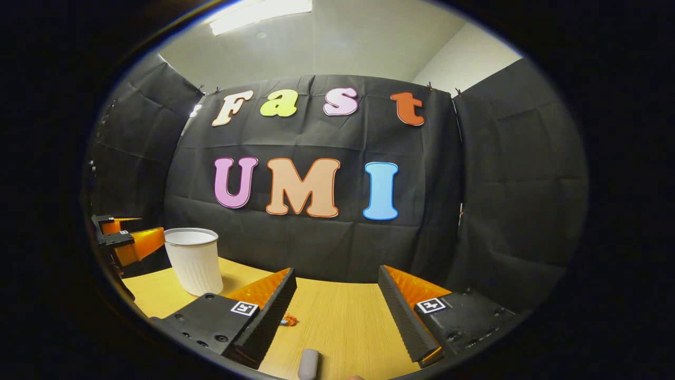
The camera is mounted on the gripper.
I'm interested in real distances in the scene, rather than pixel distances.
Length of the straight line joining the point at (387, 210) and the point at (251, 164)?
29.0 inches

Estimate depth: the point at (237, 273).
25.4 inches

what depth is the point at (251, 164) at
31.7 inches

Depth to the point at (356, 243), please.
29.4 inches

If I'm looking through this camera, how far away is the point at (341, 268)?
29.1 inches

